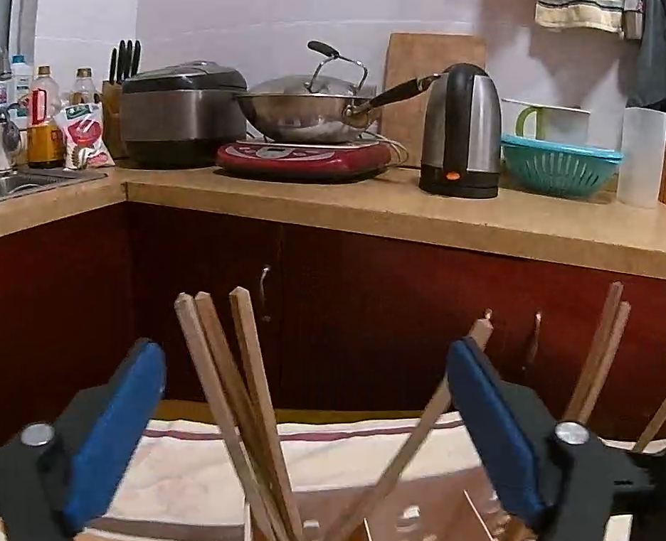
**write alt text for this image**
A gripper with blue pads over wooden sticks standing in a holder, with a kitchen counter behind.

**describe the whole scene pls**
This is a kitchen with a tan L-shaped counter over dark red cabinets, holding a rice cooker, a lidded wok on a red cooktop, an electric kettle and a teal basket. Bottles and a knife block sit in the left corner near a sink. In the foreground, two blue-padded gripper fingers are open around wooden sticks in a divided holder, with a striped cloth behind it.

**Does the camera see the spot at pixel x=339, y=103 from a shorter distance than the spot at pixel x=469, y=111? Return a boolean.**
False

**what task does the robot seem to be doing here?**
It looks like it's sorting or picking up wooden chopsticks from a divided holder, though the gripper is open and not clearly holding any.

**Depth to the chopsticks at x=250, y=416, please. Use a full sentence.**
Relative to the camera, the chopsticks at x=250, y=416 sit at a depth of 18.7 cm.

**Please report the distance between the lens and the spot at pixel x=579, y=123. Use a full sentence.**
The scene depth at the spot at pixel x=579, y=123 is 78.6 cm.

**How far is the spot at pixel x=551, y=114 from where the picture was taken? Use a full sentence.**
Measured from the camera, the spot at pixel x=551, y=114 is 79.9 cm away.

